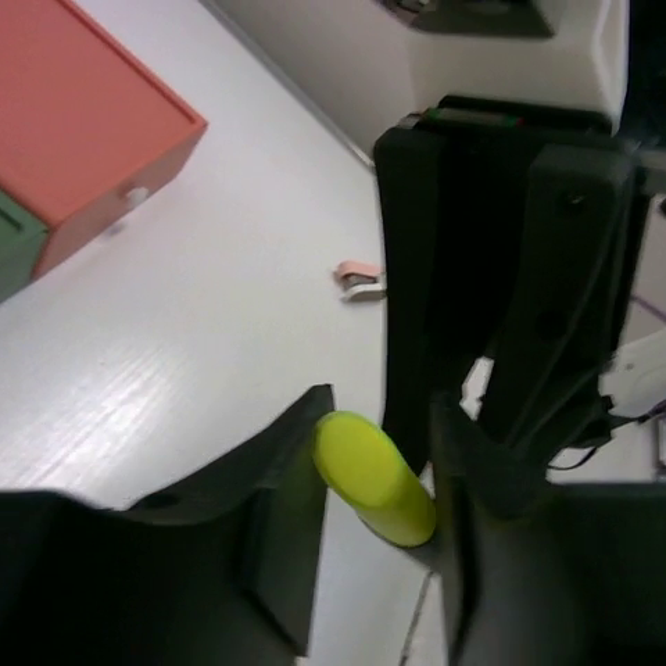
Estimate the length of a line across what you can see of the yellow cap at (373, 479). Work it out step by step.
Physical size ≈ 1.5 cm
Opposite edges: (349, 504), (400, 453)
Size in the image = √((400 − 349)² + (504 − 453)²) = 72 px
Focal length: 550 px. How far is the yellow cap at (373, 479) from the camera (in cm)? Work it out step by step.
Depth = focal length × physical size / size in the image = 550 × 1.5 / 72 = 11.5 cm
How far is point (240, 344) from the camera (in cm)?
48.5
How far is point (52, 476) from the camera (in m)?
0.35
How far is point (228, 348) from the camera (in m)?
0.47
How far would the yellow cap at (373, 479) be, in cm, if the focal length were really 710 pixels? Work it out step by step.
Depth = focal length × physical size / size in the image = 710 × 1.5 / 72 = 14.8 cm
